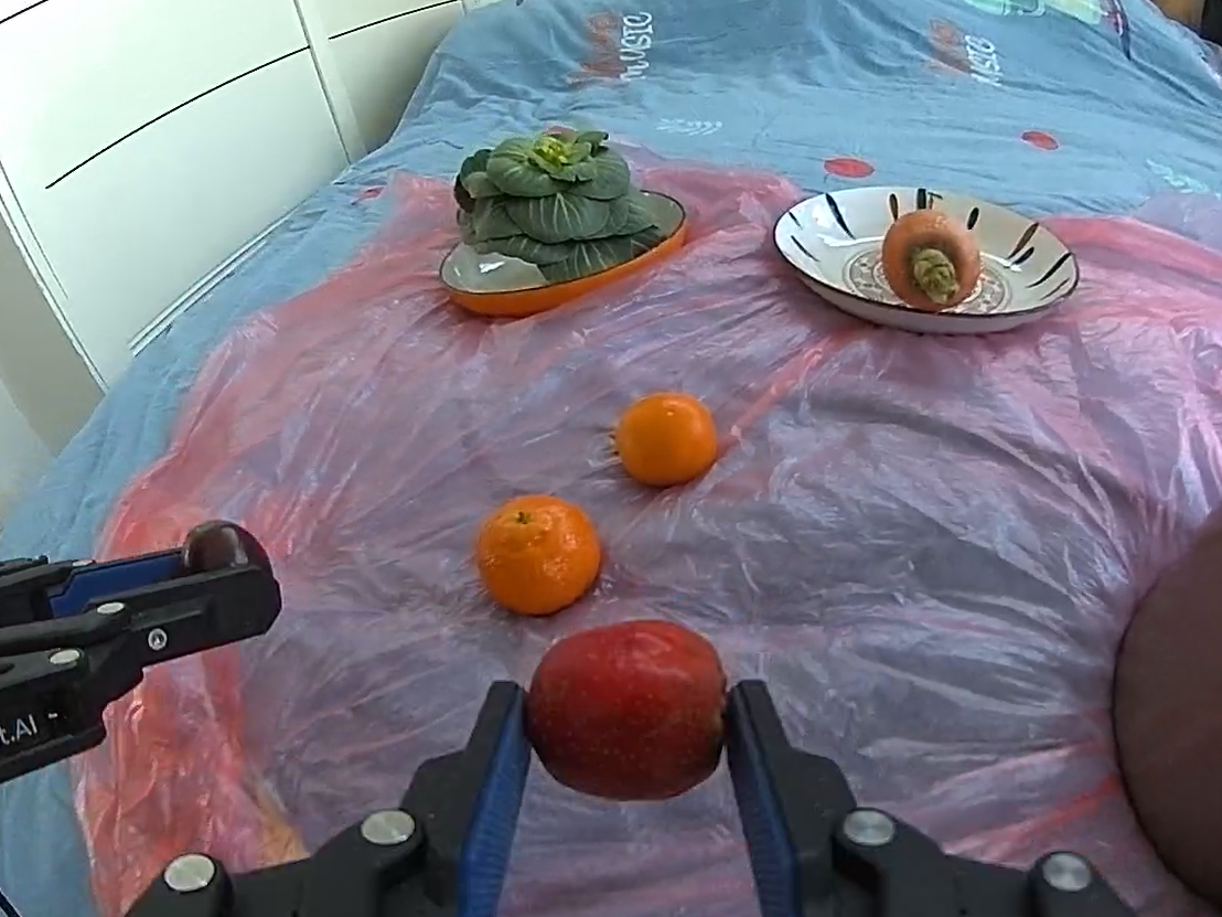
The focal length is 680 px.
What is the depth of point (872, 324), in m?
0.332
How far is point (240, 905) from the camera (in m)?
0.064
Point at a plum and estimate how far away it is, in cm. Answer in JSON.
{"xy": [217, 543], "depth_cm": 15.9}
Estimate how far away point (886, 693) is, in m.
0.201
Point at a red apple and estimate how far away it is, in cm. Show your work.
Position in the image: (626, 722)
Edge pixels: (526, 710), (724, 710)
Size in pixels = 724 − 526 = 198 px
Real size ≈ 3.3 cm
Distance from the camera = focal length × real size / size in pixels = 680 × 3.3 / 198 = 11.3 cm
